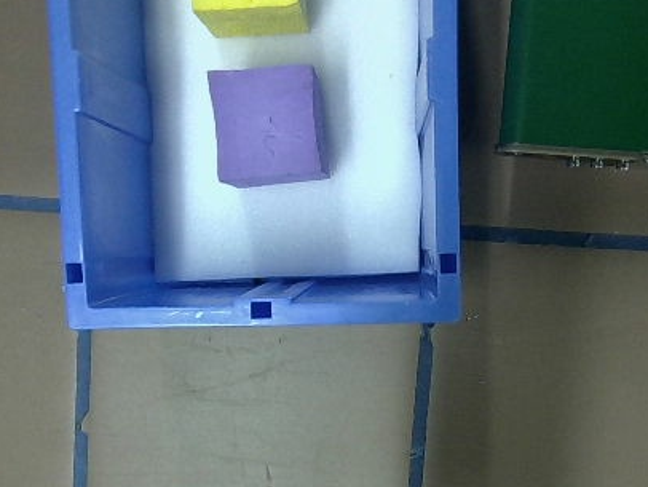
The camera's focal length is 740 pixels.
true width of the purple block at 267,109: 2.4 inches
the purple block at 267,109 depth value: 16.4 inches
